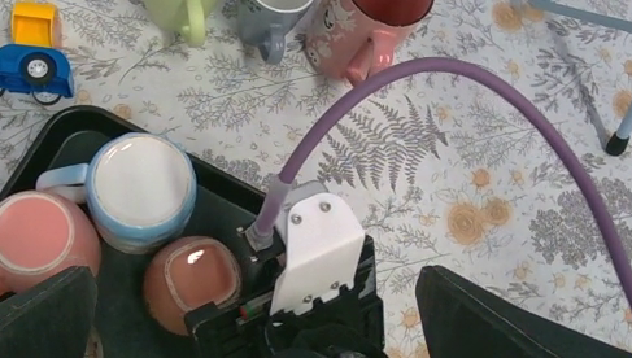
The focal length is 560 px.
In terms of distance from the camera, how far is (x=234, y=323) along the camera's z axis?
13.13 inches

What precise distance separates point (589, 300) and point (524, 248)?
91 mm

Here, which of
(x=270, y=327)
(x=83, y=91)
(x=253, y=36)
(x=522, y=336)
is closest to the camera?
(x=522, y=336)

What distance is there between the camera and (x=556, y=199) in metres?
0.64

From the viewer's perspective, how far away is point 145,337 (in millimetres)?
461

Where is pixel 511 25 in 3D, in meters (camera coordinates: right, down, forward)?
(0.229, -0.180, 0.685)

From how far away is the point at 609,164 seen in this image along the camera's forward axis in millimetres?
672

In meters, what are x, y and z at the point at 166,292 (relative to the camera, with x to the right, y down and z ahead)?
(-0.106, 0.081, 0.387)

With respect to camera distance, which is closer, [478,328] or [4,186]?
[478,328]

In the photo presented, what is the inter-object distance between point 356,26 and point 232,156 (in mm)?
163

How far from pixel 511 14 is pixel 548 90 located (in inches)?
3.94

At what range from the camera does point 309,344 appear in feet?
1.07

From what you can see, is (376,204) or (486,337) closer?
(486,337)

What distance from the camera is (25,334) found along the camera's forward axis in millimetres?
99

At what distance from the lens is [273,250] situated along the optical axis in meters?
0.31

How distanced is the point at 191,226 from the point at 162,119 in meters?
0.11

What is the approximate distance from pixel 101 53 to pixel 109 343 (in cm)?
26.7

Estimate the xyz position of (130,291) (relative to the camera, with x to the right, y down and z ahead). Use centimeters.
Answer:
(-16.1, 9.7, 46.7)

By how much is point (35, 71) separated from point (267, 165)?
0.724 feet

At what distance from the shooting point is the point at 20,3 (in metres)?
0.45

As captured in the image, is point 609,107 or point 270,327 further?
point 609,107

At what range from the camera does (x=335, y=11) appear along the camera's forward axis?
1.644ft

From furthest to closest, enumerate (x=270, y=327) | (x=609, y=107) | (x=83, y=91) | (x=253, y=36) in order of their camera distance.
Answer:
(x=609, y=107)
(x=253, y=36)
(x=83, y=91)
(x=270, y=327)
